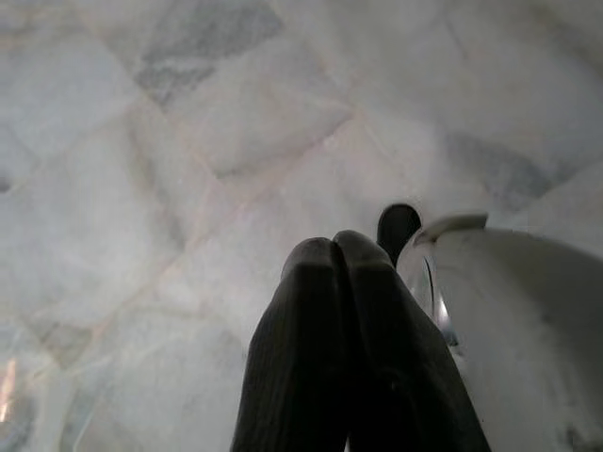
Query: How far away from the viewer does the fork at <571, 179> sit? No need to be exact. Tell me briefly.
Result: This image doesn't seem to have a fork in it.
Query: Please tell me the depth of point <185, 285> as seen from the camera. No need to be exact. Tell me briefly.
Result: Close to 26 inches.
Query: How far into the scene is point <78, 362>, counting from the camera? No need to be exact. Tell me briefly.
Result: Somewhere near 27 inches.
